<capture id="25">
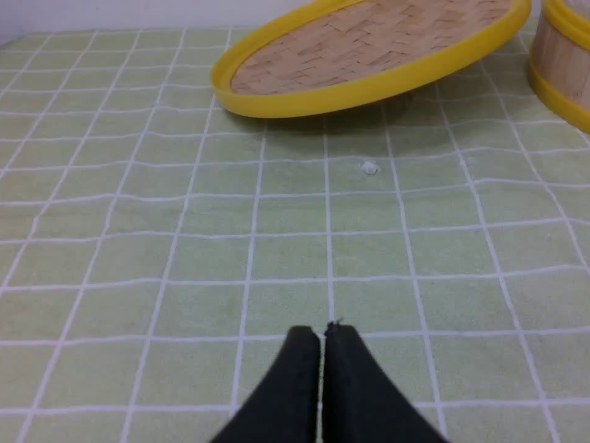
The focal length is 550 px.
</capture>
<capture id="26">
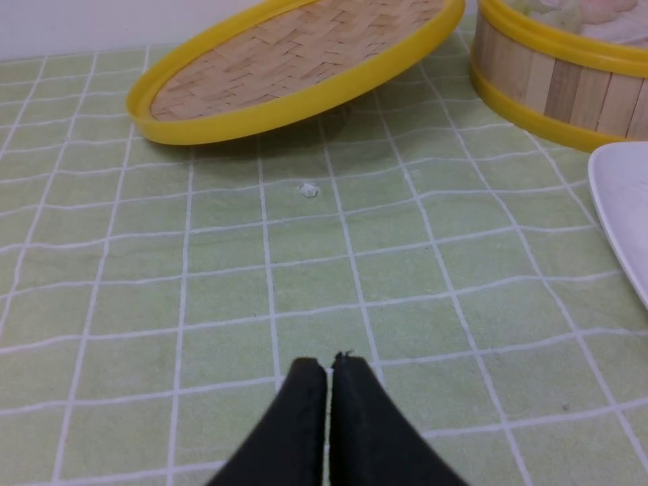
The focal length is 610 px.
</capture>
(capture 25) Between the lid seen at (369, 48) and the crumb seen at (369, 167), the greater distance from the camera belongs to the lid.
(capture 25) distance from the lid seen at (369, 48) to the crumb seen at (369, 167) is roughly 0.15 m
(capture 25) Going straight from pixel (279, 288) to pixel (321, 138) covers 0.16 m.
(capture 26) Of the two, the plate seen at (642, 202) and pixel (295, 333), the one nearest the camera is pixel (295, 333).
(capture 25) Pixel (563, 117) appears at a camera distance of 0.42 m.
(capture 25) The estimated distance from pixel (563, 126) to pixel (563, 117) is 0.01 m.
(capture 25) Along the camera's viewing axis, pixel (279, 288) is 0.31 m out.
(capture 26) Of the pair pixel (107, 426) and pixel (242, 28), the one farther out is pixel (242, 28).
